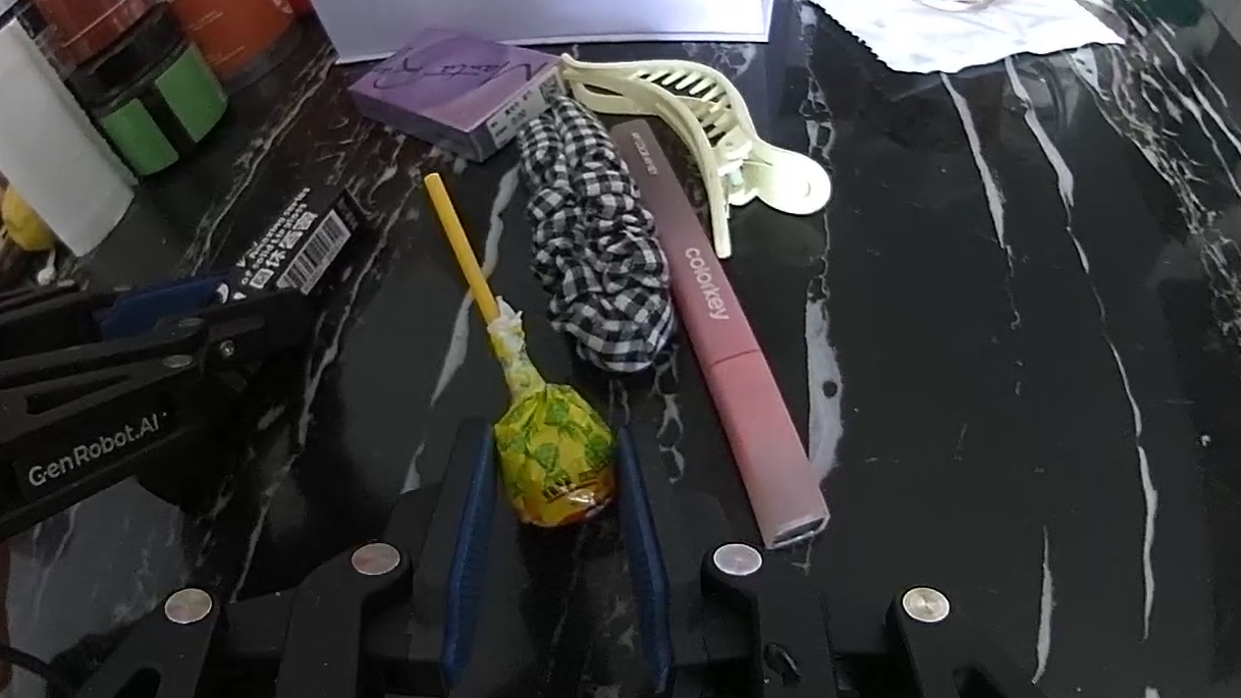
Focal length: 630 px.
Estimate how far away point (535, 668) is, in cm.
11.1
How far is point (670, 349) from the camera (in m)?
0.15
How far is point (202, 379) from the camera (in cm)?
12.1
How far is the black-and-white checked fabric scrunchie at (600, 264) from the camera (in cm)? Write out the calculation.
True size ≈ 2.9 cm
Opposite edges: (534, 254), (649, 216)
Size in pixels = √((649 - 534)² + (254 - 216)²) = 121 px
Distance = focal length × true size / size in pixels = 630 × 2.9 / 121 = 15.1 cm
